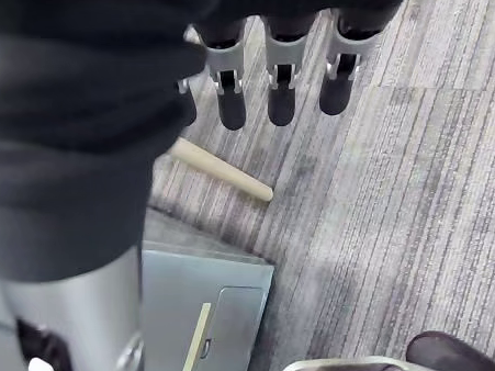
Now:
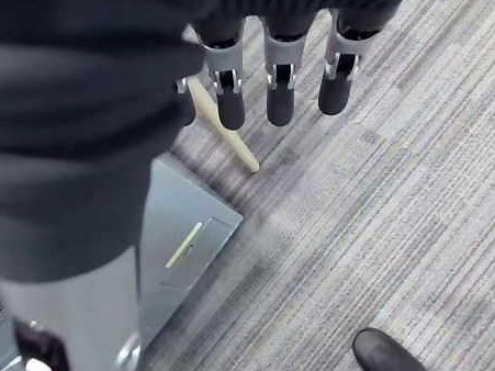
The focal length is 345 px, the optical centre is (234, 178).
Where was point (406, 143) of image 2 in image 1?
[459, 81]
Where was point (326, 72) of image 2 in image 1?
on the gripper
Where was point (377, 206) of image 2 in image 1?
[458, 185]
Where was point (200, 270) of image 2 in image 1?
[239, 367]
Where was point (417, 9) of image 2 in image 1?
out of view
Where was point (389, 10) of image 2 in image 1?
on the gripper
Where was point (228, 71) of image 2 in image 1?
on the gripper
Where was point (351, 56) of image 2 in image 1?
on the gripper
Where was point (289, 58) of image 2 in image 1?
on the gripper
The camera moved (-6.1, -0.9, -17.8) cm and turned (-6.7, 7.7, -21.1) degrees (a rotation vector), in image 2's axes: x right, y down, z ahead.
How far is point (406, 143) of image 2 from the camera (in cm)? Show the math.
Match in image 1: (459, 81)
Lens distortion: small
Corrected for the turn = (459, 81) rotated by (6.7, -7.7, 21.1) degrees = (428, 123)
Disparity in x = 428 - 406 = 22 px
Pixels from centre = 428 - 234 = 194 px
Depth = (focal length * move right - pixels from centre * move ahead) / disparity = (345 * (-6.1) - 194 * (-17.8)) / 22 = (-2104.5 - (-3453.2)) / 22 = 1348.7 / 22 = 61.3 cm
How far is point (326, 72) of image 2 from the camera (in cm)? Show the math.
Match in image 1: it moves with the camera, so can't triangulate
Depth by eye: about 14.9 cm
